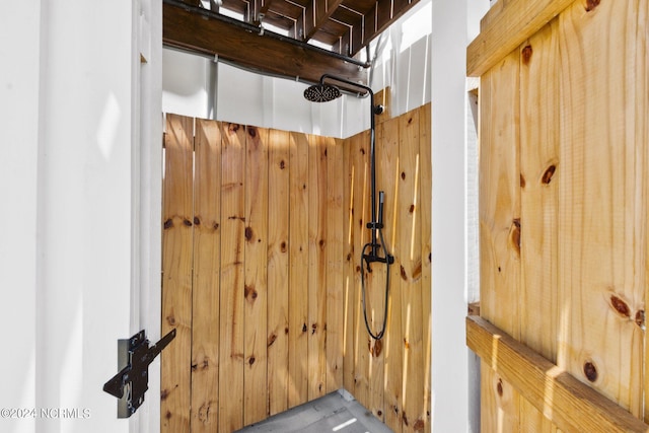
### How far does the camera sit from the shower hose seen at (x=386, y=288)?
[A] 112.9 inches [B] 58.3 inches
B

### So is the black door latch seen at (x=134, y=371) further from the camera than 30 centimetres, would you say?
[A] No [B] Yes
B

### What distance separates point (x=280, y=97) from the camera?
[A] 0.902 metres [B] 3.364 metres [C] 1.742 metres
C

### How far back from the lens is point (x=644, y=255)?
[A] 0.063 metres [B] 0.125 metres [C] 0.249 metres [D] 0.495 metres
D

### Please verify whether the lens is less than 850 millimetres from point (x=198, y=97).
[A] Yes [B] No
B

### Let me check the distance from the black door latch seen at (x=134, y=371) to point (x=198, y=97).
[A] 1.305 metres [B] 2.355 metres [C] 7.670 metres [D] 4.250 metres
A

